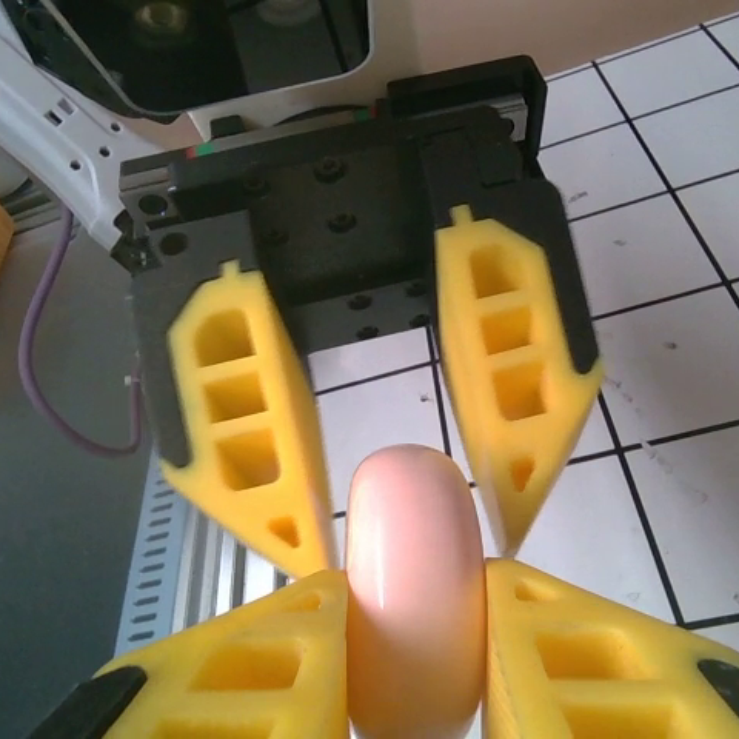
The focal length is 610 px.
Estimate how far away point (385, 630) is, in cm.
7.5
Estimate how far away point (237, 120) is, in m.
0.13
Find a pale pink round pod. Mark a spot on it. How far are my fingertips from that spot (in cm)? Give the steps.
Where the fingertips would meet: at (414, 600), depth ≈ 9.3 cm
Pale pink round pod: at (417, 611), depth ≈ 7.6 cm
Ahead = object depth - fingertip depth = 7.6 - 9.3 = -1.7 cm
Right of the fingertips ≈ 0.0 cm
Down from the fingertips ≈ -0.5 cm
Distance = √(ahead² + right² + down²) = √((-1.7)² + 0.0² + (-0.5)²) = 1.8 cm
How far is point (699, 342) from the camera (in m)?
0.38
